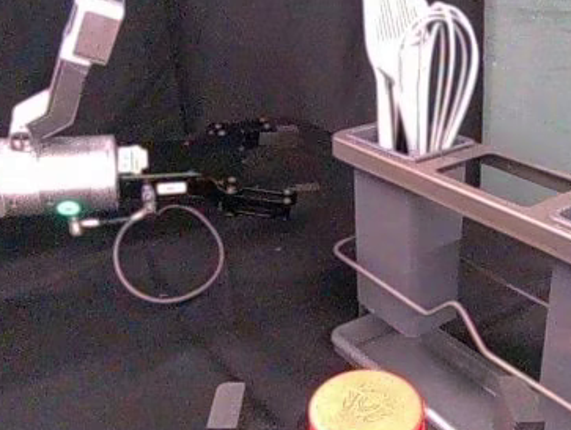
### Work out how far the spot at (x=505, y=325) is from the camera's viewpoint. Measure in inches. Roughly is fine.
19 in

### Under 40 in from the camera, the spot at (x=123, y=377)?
Yes

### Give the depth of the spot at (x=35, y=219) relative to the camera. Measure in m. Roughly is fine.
0.69 m

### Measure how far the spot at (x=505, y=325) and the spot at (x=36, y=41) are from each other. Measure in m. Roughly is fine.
0.66 m

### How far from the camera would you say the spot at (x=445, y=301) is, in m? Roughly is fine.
0.39 m

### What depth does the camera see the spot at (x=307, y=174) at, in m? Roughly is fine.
0.77 m

